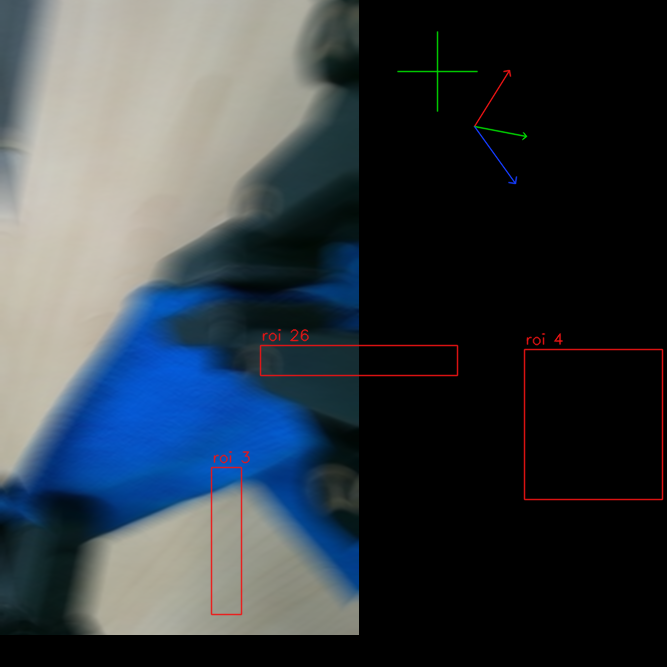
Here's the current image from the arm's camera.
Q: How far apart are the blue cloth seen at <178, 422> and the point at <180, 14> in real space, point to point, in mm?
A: The real-world distance between the blue cloth seen at <178, 422> and the point at <180, 14> is approximately 237 millimetres.
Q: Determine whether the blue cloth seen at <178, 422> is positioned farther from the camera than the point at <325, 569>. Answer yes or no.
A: No.
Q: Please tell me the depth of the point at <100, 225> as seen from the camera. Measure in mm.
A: The camera sees the point at <100, 225> at a depth of 302 millimetres.
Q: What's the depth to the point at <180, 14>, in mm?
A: The z-distance from the camera to the point at <180, 14> is 234 millimetres.
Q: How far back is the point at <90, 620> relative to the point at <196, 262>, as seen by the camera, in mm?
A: With the point at <196, 262> set to zero depth, the point at <90, 620> sits at 298 millimetres.
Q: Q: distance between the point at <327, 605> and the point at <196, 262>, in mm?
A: The point at <327, 605> and the point at <196, 262> are 230 millimetres apart.
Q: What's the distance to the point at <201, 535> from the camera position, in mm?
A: The point at <201, 535> sits 271 millimetres from the camera.
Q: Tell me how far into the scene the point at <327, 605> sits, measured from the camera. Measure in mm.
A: Seen from the camera, the point at <327, 605> lies at a depth of 214 millimetres.
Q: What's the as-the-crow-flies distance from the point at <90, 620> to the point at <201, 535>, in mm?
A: The segment joining the point at <90, 620> and the point at <201, 535> has a length of 228 millimetres.
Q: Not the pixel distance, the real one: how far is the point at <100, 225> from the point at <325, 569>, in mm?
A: The distance separating the point at <100, 225> and the point at <325, 569> is roughly 271 millimetres.
